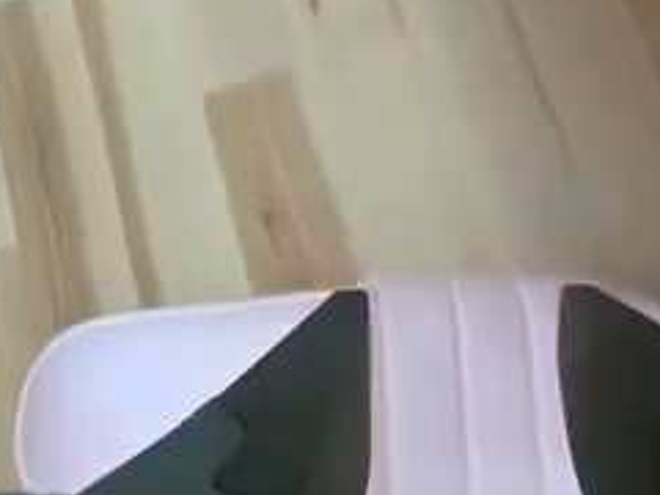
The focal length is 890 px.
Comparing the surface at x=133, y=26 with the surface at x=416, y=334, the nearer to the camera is the surface at x=416, y=334.
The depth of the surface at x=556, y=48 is 357 mm.
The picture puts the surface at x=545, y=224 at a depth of 345 mm.
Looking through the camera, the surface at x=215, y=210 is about 366 mm away.
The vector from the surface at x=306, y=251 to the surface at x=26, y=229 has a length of 118 mm.
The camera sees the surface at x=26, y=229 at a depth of 375 mm.
